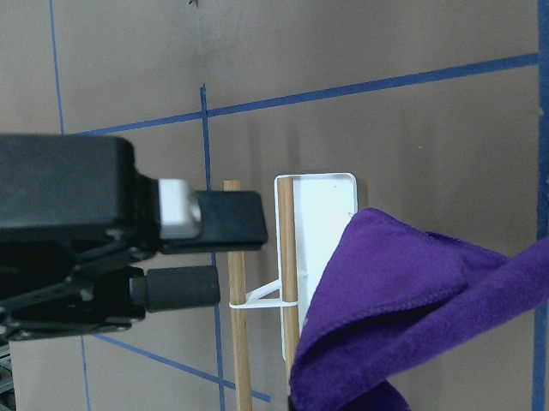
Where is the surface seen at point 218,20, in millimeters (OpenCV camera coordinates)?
(-77, -247, 534)

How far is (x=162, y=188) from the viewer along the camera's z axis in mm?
162

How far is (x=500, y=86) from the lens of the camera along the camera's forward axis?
352 mm

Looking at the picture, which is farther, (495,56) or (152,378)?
(152,378)

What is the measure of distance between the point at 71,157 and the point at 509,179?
0.36m

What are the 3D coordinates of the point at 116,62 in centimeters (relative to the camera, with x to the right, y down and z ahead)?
(-27.1, -24.3, 67.5)

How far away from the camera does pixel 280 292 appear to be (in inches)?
15.89

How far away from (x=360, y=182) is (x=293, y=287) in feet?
0.46

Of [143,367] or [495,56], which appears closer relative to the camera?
[495,56]

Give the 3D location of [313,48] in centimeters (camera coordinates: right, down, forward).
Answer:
(4.4, -17.9, 45.6)

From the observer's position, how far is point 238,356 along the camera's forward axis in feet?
1.31

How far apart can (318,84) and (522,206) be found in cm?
24.5

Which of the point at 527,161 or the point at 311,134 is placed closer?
the point at 527,161

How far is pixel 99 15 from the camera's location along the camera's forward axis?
69.0 cm

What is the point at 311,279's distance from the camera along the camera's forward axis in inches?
19.28

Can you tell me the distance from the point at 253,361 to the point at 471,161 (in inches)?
15.33

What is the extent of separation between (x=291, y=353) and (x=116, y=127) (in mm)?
508

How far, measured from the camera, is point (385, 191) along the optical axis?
0.42 m

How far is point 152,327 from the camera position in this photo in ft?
2.29

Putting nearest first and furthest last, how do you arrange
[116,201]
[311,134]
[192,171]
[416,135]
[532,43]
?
[116,201]
[532,43]
[416,135]
[311,134]
[192,171]

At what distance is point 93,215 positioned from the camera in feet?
0.43

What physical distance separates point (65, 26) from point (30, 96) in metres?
0.21

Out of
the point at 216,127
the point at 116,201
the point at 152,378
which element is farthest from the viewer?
the point at 152,378
